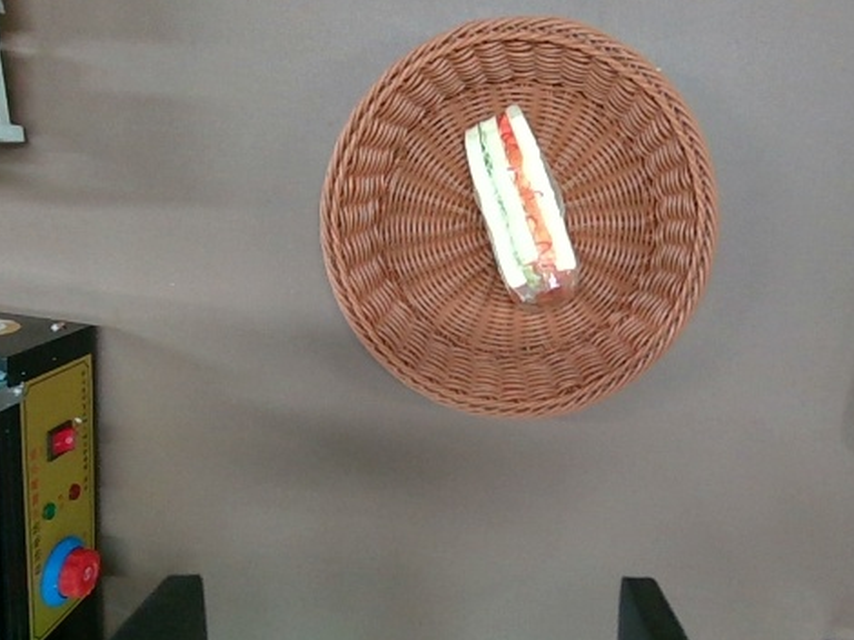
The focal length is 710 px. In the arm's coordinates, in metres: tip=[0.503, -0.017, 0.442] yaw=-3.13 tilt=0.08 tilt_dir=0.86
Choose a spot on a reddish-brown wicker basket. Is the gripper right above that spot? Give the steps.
Reddish-brown wicker basket: pixel (422, 297)
Spot straight below the gripper: (479, 308)
Offset right in the image ≈ -0.047 m
Offset up in the image ≈ 0.010 m
Image right, in the arm's axes = (cos(yaw), sin(yaw)) = (cos(-3.13), sin(-3.13)) = (-1.000, -0.012)
Image up, in the arm's axes = (-sin(yaw), cos(yaw)) = (0.012, -1.000)
Move = offset right × image right + offset up × image up = -0.047 × (-1.000, -0.012) + 0.010 × (0.012, -1.000) = (0.047, -0.009) m
New position = tip + move = (0.503, -0.017) + (0.047, -0.009) = (0.550, -0.026) m
Length of the move = √(0.047² + (-0.009)²) = 0.048 m
Lined up (within 0.02 m)? 0.048 ≥ 0.02, so no
